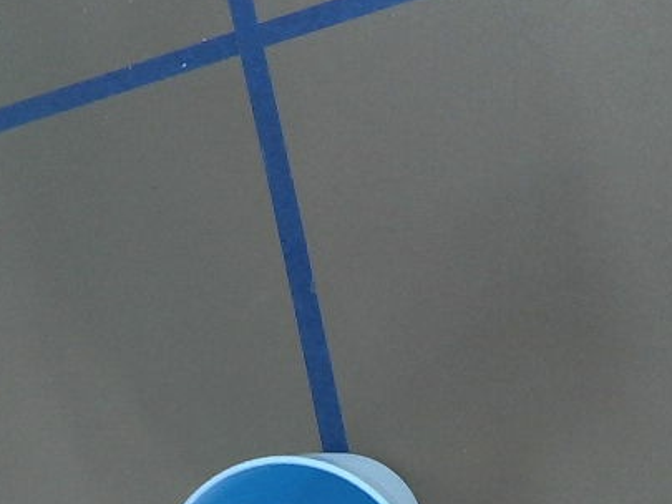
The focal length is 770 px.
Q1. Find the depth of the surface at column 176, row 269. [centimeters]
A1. 30.6 cm

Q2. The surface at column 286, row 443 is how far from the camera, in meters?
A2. 0.288 m

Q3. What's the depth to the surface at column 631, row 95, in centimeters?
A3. 27.5 cm

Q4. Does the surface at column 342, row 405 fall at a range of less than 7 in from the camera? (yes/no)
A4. No

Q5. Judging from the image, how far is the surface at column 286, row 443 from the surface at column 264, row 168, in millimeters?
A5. 107 mm

